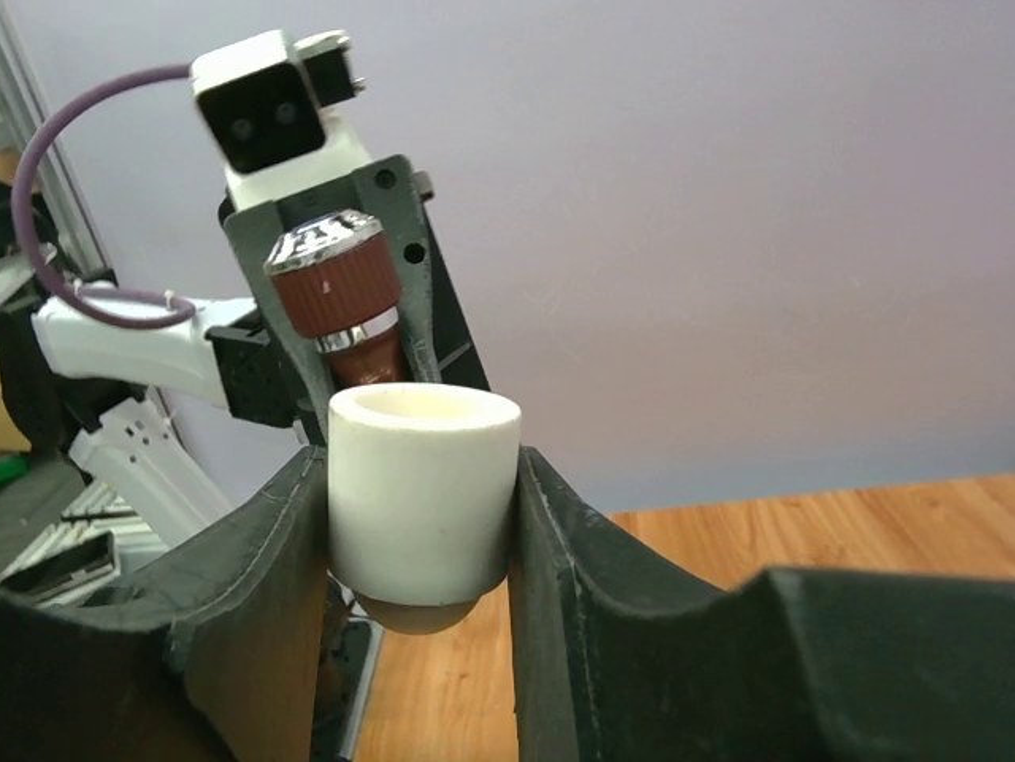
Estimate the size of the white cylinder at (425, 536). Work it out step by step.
Actual size ≈ 4.4 cm
Opposite edges: (425, 384), (425, 631)
Size in pixels = 631 − 384 = 247 px
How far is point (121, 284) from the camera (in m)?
0.807
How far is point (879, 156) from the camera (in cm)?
62.6
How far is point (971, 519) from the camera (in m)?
0.645
